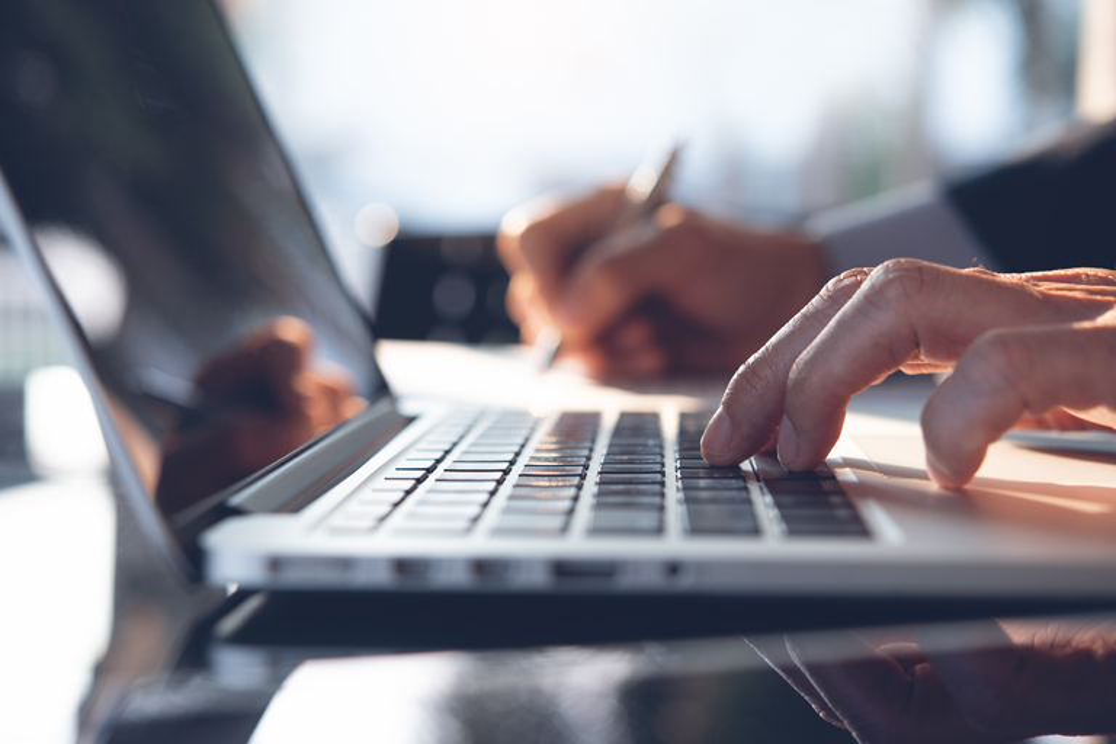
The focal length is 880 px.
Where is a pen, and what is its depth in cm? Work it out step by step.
Position in the image: (629, 215)
Endpoints: (536, 366), (676, 146)
Size in pixels = sqrt((676 - 536)^2 + (366 - 146)^2) = 261 px
Real size ≈ 12.5 cm
Depth = focal length * real size / size in pixels = 880 * 12.5 / 261 = 42.1 cm
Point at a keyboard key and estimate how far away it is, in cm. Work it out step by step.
Position in the image: (827, 531)
Endpoints: (786, 531), (866, 531)
Size in pixels = 866 - 786 = 80 px
Real size ≈ 1.4 cm
Depth = focal length * real size / size in pixels = 880 * 1.4 / 80 = 15.4 cm
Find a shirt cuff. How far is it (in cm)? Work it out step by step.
Position in the image: (898, 231)
Endpoints: (805, 227), (978, 239)
Size in pixels = sqrt((978 - 805)^2 + (239 - 227)^2) = 173 px
Real size ≈ 7.1 cm
Depth = focal length * real size / size in pixels = 880 * 7.1 / 173 = 36.1 cm
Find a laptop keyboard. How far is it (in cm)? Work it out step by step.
Position in the image: (600, 481)
Endpoints: (361, 486), (844, 494)
Size in pixels = sqrt((844 - 361)^2 + (494 - 486)^2) = 483 px
Real size ≈ 9.9 cm
Depth = focal length * real size / size in pixels = 880 * 9.9 / 483 = 18.0 cm
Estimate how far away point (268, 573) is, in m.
0.15
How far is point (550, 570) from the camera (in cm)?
15.0
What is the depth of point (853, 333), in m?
0.18
